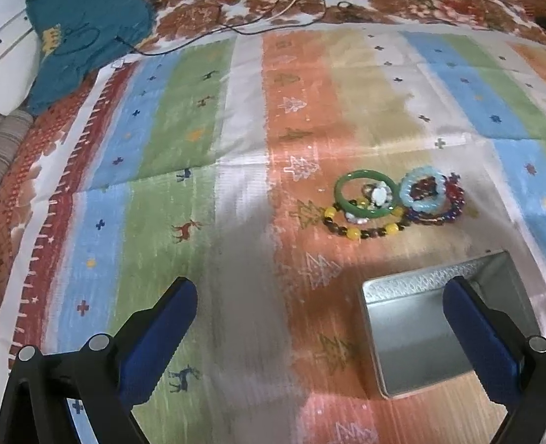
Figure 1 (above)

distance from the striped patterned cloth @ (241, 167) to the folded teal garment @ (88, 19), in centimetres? Just about 73.9 centimeters.
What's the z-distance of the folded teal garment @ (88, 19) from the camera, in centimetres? Roughly 59.8 centimeters from the viewpoint.
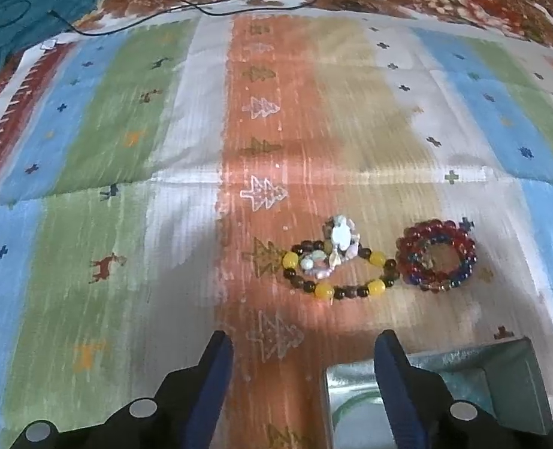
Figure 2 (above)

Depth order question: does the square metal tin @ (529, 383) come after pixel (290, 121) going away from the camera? no
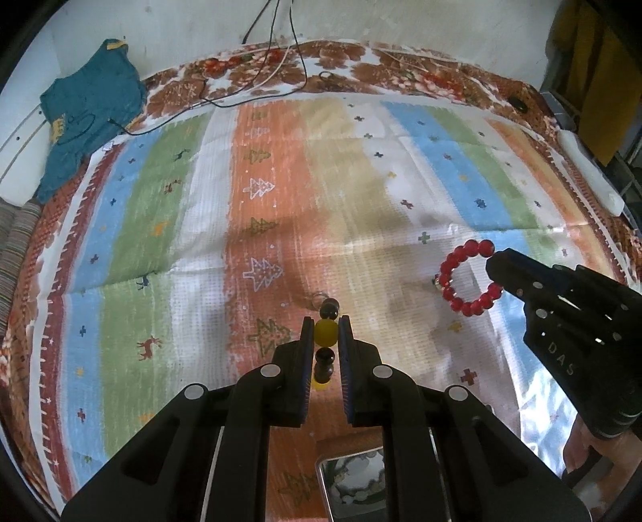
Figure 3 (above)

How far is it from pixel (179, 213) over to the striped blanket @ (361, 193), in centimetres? That's roughly 24.9 centimeters.
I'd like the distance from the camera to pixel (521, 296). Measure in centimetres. The camera is 11.2 centimeters from pixel (521, 296).
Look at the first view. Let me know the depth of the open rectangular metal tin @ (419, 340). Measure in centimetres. 23.7 centimeters from the camera.
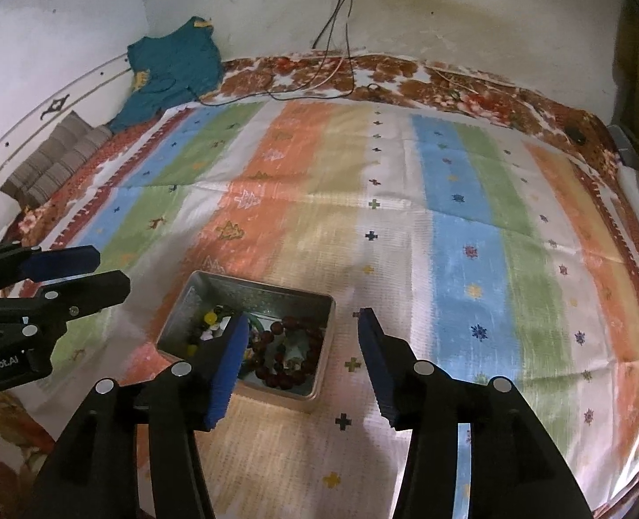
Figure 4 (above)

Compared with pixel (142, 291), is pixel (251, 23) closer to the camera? no
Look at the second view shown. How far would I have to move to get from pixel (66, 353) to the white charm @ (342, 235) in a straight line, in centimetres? About 24.3 centimeters, straight-line.
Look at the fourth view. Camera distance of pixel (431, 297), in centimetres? Pixel (431, 297) sits about 29.4 centimeters away.
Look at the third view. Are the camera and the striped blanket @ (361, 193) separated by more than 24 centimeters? yes
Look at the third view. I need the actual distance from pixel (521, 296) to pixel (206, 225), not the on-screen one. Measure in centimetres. 32.2 centimeters
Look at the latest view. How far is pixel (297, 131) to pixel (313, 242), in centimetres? About 30.5 centimeters apart.
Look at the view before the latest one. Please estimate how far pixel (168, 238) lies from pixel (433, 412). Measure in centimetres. The distance is about 32.0 centimeters.
